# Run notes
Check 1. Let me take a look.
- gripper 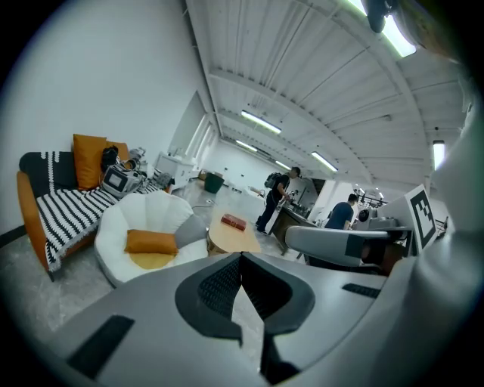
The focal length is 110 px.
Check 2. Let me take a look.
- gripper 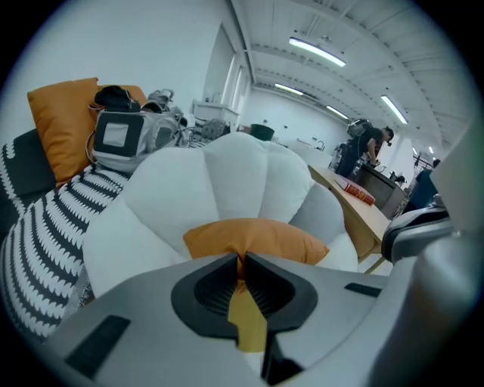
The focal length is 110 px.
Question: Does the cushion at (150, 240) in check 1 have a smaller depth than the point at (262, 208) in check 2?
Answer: No.

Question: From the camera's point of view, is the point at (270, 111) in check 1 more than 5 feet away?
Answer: Yes.

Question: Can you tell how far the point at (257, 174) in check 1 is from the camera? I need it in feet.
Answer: 16.3

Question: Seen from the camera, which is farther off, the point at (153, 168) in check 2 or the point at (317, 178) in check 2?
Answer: point at (317, 178) in check 2

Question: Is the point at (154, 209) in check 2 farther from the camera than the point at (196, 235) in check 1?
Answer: No.

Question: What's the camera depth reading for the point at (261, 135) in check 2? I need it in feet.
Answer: 9.4

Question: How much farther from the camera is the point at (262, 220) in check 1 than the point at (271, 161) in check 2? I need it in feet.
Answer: 7.2

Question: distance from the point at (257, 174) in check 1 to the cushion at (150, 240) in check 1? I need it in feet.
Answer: 15.3

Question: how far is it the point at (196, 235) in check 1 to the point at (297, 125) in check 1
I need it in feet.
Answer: 11.2

